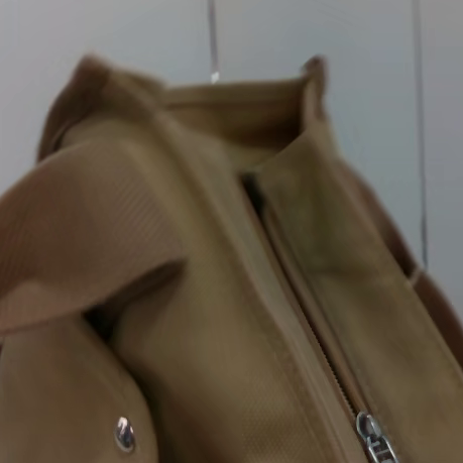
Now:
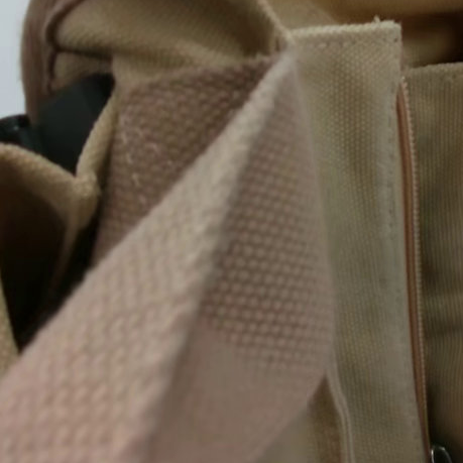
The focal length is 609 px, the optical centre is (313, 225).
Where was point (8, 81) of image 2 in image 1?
[1, 129]
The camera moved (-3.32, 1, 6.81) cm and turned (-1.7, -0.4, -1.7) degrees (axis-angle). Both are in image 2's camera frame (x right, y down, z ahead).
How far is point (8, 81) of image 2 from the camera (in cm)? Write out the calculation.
In image 1: (1, 129)
Lens distortion: too large to triangulate
Depth ~ 68.0 cm
